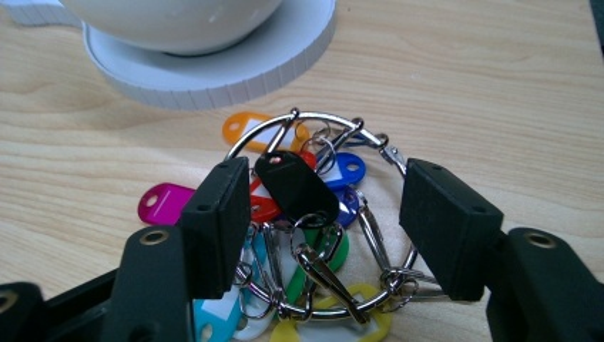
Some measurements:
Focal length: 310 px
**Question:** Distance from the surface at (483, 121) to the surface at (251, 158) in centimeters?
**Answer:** 12.4 cm.

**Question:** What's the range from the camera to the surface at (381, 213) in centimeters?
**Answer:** 14.1 cm.

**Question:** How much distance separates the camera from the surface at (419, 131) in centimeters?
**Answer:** 16.2 cm.

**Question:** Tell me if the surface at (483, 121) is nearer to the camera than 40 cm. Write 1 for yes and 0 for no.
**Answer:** 1

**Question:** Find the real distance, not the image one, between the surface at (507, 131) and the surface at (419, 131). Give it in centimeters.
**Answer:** 4.5 cm.

